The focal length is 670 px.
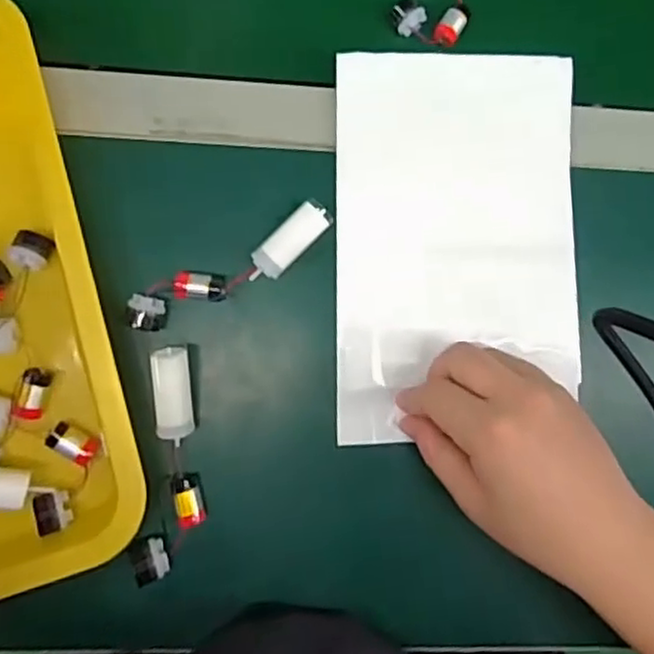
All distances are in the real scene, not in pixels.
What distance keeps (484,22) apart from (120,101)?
30.0 centimetres

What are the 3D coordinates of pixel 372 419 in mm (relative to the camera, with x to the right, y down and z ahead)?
(30, 51, 415)

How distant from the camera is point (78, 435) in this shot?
40.8 centimetres

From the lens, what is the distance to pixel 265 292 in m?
0.417

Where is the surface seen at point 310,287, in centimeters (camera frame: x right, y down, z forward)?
(-0.7, -2.8, 41.5)

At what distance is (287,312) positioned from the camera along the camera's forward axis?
418mm

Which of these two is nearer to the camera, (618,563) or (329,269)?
(618,563)

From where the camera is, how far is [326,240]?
41.0 cm

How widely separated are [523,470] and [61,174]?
0.966 feet

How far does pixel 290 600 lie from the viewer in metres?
0.431

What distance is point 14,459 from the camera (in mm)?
411

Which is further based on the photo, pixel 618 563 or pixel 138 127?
pixel 138 127

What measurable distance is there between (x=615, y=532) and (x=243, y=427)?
0.217 meters

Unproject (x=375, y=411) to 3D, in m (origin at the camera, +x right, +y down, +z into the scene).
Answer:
(0.033, 0.046, 0.415)

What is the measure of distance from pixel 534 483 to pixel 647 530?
7.3cm

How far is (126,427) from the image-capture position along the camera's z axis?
0.390 metres

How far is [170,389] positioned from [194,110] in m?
0.170

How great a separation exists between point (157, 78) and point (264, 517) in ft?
0.908

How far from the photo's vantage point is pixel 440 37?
408 millimetres

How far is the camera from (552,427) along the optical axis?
1.123 ft
